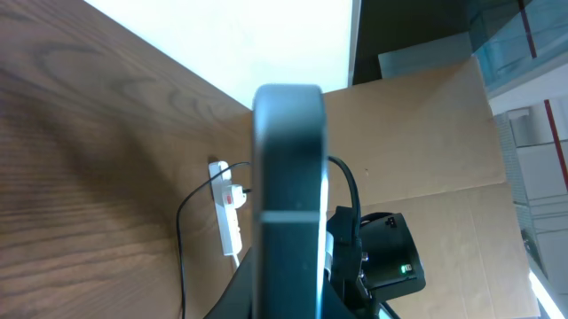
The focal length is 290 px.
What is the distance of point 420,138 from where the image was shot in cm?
96.1

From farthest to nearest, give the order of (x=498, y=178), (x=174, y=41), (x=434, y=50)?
(x=434, y=50) > (x=498, y=178) > (x=174, y=41)

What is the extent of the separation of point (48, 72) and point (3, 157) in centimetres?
10.8

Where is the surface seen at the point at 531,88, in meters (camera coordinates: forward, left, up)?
(2.316, -1.985, 0.585)

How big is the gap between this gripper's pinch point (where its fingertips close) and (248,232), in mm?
757

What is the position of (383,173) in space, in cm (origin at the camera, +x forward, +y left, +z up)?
(98.8, -33.3, -4.5)

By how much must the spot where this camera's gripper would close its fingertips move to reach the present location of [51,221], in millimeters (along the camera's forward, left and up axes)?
(182, 228, -27)

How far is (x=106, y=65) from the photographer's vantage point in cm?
39.4

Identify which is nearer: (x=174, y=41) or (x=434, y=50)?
(x=174, y=41)

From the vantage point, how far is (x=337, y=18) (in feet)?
1.869

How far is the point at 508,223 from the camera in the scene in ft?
2.921

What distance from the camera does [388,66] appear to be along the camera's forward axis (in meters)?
1.008

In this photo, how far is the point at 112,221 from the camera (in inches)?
13.80

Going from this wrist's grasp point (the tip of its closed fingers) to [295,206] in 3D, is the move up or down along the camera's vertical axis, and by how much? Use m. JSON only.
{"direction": "up", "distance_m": 0.025}

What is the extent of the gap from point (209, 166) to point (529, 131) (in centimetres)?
352.9

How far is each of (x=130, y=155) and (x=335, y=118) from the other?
2.492 feet

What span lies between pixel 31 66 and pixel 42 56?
0.067 ft

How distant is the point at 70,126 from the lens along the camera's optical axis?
319 millimetres

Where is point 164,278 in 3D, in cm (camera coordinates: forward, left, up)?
(42.3, 18.0, -17.5)

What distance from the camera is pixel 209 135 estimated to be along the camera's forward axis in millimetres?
684

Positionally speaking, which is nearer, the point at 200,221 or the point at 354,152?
the point at 200,221

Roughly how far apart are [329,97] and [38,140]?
2.919ft

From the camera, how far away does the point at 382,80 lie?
1.005 meters

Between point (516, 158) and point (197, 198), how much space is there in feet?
12.013

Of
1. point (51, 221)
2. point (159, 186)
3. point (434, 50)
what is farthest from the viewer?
point (434, 50)

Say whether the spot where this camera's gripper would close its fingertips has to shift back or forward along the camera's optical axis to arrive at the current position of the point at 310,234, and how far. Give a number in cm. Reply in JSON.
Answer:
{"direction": "back", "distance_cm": 4.3}

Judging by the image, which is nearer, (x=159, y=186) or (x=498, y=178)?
(x=159, y=186)
